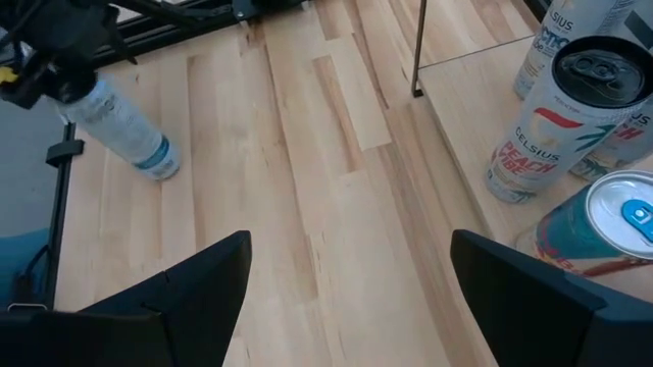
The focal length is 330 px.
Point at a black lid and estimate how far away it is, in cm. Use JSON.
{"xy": [602, 64], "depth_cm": 19.8}
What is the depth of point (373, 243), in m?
0.38
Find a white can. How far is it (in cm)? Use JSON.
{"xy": [576, 106], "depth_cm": 19.4}
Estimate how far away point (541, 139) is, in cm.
23.1
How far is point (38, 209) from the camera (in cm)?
49.2
